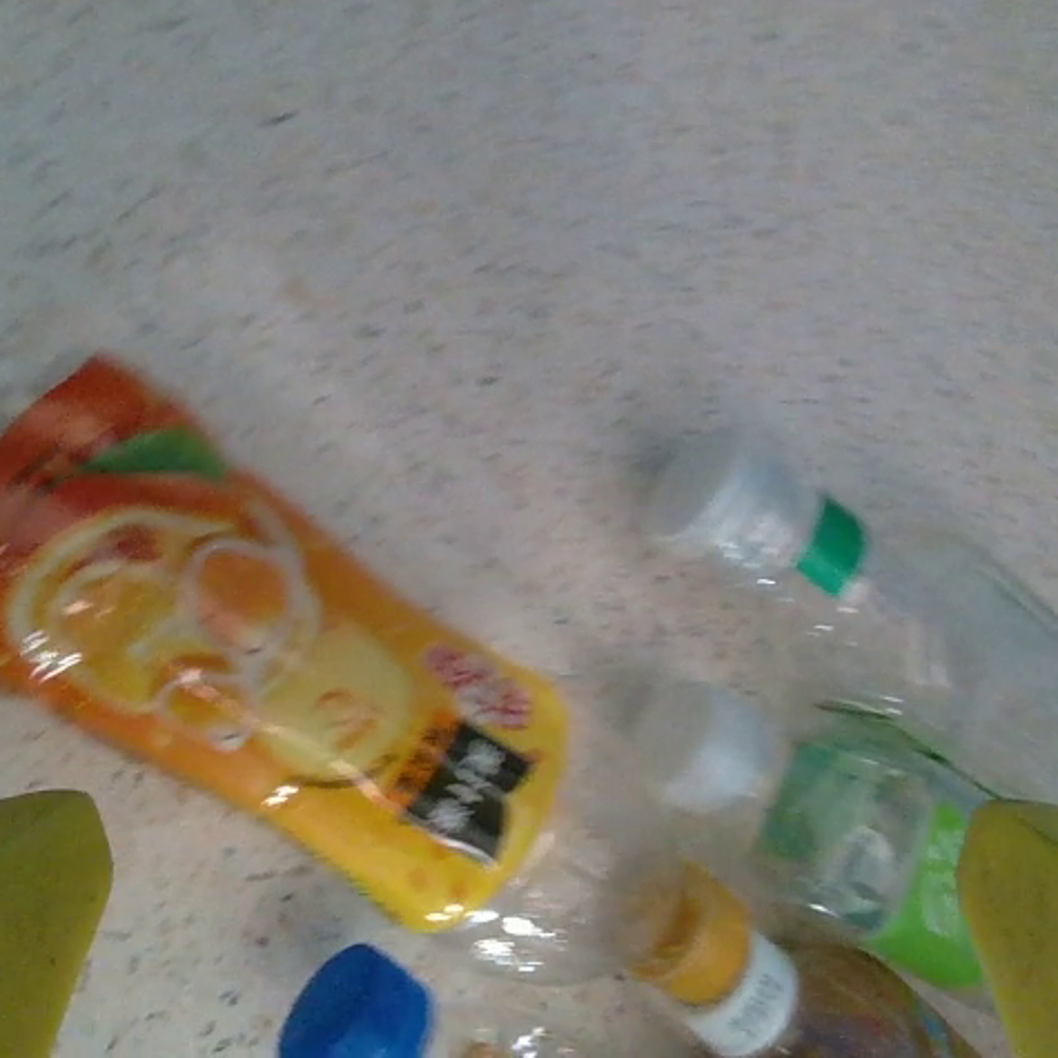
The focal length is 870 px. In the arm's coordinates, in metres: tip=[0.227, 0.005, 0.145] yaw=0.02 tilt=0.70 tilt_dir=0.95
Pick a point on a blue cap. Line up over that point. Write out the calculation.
Blue cap: at (353, 1010)
Going straight down, the gripper lands at: (345, 732)
Gap right in the image ≈ 0.008 m
Gap up in the image ≈ -0.062 m
Image right, in the arm's axes = (cos(yaw), sin(yaw)) = (cos(0.02), sin(0.02)) = (1.000, 0.020)
Image up, in the arm's axes = (-sin(yaw), cos(yaw)) = (-0.020, 1.000)
Move = gap right · image right + gap up · image up = 0.008 · (1.000, 0.020) + (-0.062) · (-0.020, 1.000) = (0.009, -0.062) m
Goal = tip + move = (0.227, 0.005) + (0.009, -0.062) = (0.236, -0.057) m
Distance to move = √(0.009² + (-0.062)²) = 0.063 m
Already lined up (within 0.02 m)? 0.063 ≥ 0.02, so no
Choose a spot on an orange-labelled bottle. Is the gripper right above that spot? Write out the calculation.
Orange-labelled bottle: at (252, 658)
Going straight down, the gripper lands at: (345, 732)
Gap right in the image ≈ -0.018 m
Gap up in the image ≈ 0.013 m
Image right, in the arm's axes = (cos(yaw), sin(yaw)) = (cos(0.02), sin(0.02)) = (1.000, 0.020)
Image up, in the arm's axes = (-sin(yaw), cos(yaw)) = (-0.020, 1.000)
Move = gap right · image right + gap up · image up = -0.018 · (1.000, 0.020) + 0.013 · (-0.020, 1.000) = (-0.018, 0.013) m
Goal = tip + move = (0.227, 0.005) + (-0.018, 0.013) = (0.209, 0.018) m
Distance to move = √((-0.018)² + 0.013²) = 0.022 m
Lined up (within 0.02 m)? 0.022 ≥ 0.02, so no
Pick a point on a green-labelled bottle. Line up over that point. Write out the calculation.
Green-labelled bottle: at (876, 825)
Going straight down, the gripper lands at: (345, 732)
Gap right in the image ≈ 0.145 m
Gap up in the image ≈ -0.036 m
Image right, in the arm's axes = (cos(yaw), sin(yaw)) = (cos(0.02), sin(0.02)) = (1.000, 0.020)
Image up, in the arm's axes = (-sin(yaw), cos(yaw)) = (-0.020, 1.000)
Move = gap right · image right + gap up · image up = 0.145 · (1.000, 0.020) + (-0.036) · (-0.020, 1.000) = (0.146, -0.033) m
Goal = tip + move = (0.227, 0.005) + (0.146, -0.033) = (0.373, -0.028) m
Distance to move = √(0.146² + (-0.033)²) = 0.150 m
Already lined up (within 0.02 m)? 0.150 ≥ 0.02, so no
